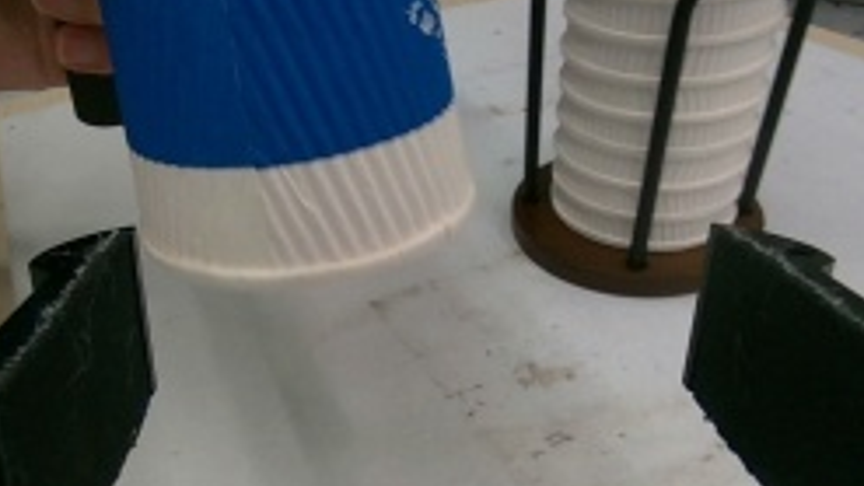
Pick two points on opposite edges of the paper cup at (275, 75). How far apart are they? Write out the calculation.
Real span ≈ 6.1 cm
Edge pixels: (122, 101), (443, 48)
Span in the image = √((443 − 122)² + (101 − 48)²) = 325 px
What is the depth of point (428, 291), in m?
0.32
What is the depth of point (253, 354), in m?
0.30
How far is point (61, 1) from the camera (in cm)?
21.3
